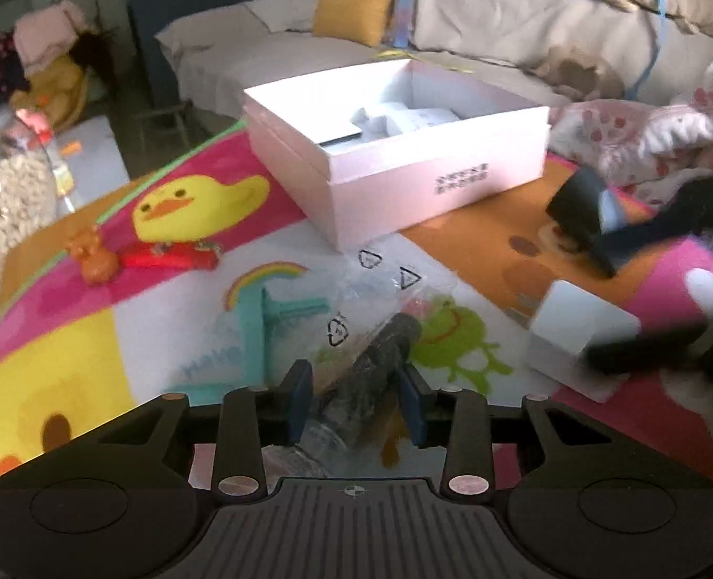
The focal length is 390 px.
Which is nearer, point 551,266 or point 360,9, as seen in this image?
point 551,266

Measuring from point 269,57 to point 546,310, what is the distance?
1.350 metres

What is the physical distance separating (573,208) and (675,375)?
0.126m

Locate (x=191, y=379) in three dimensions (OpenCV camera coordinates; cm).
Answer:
(-8.4, 4.7, 18.6)

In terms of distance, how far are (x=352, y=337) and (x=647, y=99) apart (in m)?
0.955

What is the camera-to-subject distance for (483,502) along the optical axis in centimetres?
5.9

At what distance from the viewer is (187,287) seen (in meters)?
0.235

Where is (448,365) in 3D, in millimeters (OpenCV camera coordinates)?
(45, 37, 185)

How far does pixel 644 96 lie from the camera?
66.0 centimetres

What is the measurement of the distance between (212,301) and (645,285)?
27.8 cm

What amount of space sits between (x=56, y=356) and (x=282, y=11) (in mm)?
2122

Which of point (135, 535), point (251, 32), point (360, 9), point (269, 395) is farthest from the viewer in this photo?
point (251, 32)

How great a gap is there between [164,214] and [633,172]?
0.515 m

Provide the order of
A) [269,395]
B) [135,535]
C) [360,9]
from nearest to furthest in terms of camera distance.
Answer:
[135,535]
[269,395]
[360,9]

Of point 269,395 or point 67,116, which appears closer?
point 269,395

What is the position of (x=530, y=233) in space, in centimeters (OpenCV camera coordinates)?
(12.1, -3.8, 25.5)

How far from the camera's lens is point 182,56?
5.146ft

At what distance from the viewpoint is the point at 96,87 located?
2.654m

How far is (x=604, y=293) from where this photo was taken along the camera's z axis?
8.22 inches

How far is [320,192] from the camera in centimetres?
23.4

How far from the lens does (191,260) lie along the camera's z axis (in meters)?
0.243

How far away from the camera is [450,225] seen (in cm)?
26.5

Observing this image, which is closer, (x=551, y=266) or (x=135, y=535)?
(x=135, y=535)
